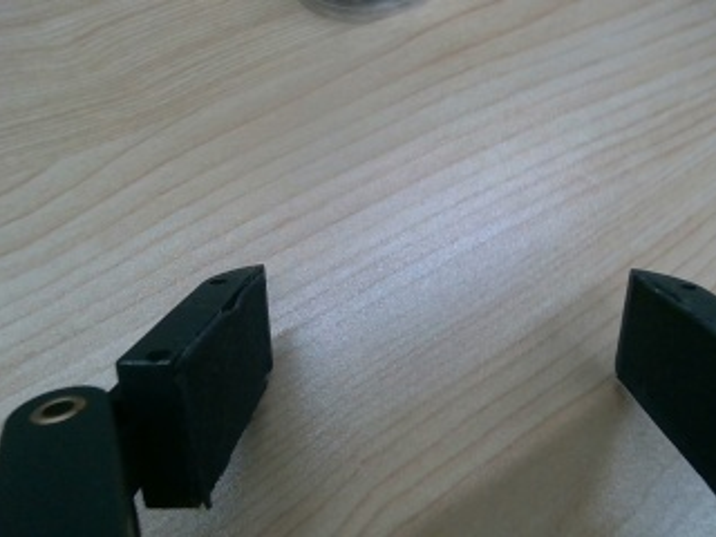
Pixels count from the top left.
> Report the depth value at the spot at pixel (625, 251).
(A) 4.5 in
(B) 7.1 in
(A) 4.5 in
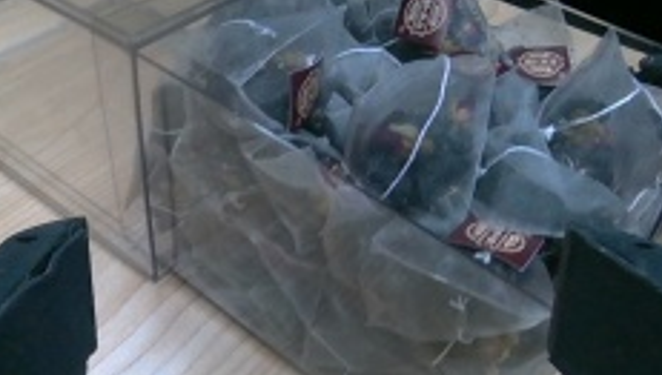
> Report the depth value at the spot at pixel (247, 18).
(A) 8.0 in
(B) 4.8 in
(A) 8.0 in
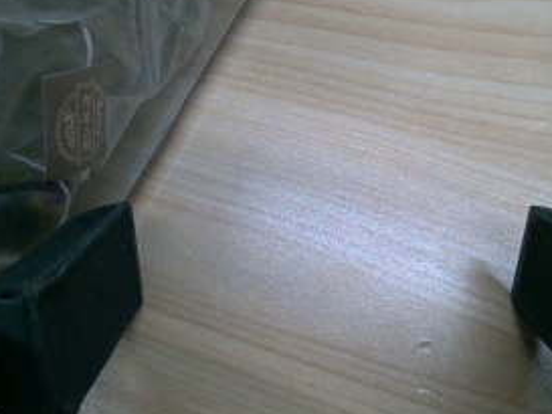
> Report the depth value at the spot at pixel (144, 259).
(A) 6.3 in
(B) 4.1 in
(B) 4.1 in
